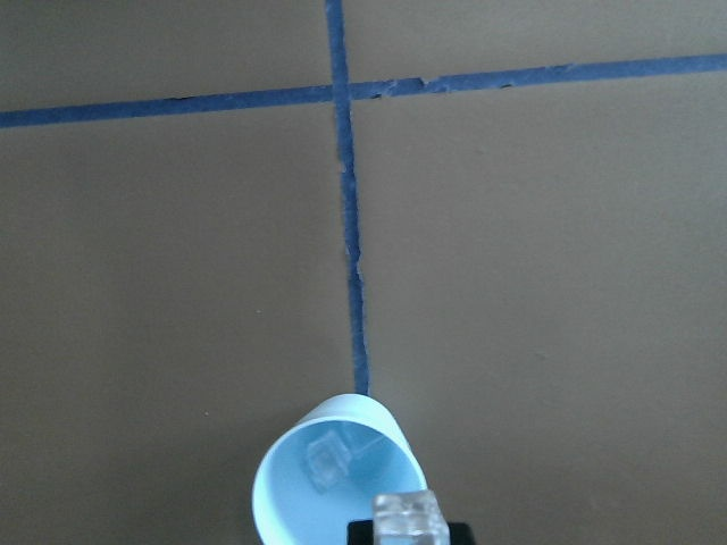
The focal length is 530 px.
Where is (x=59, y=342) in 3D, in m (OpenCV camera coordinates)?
(-0.186, 0.044, 0.319)

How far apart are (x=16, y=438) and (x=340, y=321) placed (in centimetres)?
21.2

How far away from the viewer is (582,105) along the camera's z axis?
30.6cm

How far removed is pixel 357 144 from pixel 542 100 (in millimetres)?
111

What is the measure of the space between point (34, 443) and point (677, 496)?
38.7 cm

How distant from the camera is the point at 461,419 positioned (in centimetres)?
31.1

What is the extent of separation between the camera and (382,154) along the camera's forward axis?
1.018ft

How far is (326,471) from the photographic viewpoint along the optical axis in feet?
1.006

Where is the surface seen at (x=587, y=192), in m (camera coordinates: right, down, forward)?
(0.130, -0.046, 0.306)

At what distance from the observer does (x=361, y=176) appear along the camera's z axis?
311 mm

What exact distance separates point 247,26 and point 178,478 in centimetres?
27.5

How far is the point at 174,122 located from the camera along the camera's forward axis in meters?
0.314

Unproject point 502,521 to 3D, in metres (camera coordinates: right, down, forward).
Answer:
(0.082, 0.149, 0.311)

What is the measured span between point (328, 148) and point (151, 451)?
0.696 feet

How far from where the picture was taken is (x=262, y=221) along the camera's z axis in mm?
314

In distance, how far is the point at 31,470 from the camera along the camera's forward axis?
0.321m

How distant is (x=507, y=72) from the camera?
307mm

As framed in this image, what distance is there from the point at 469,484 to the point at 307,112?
0.240 metres
